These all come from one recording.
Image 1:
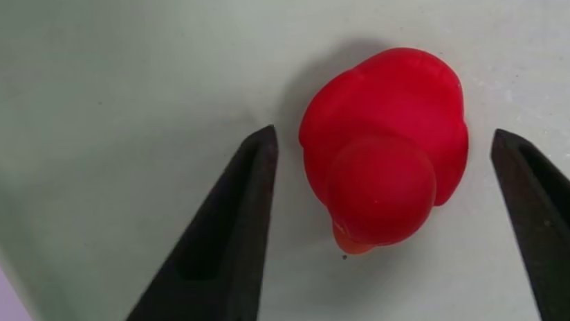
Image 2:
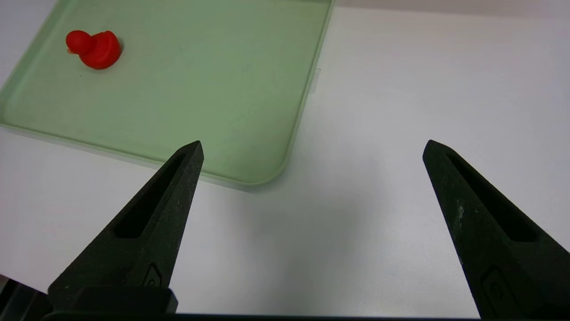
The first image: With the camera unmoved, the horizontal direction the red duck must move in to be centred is left.
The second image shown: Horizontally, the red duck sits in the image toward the left.
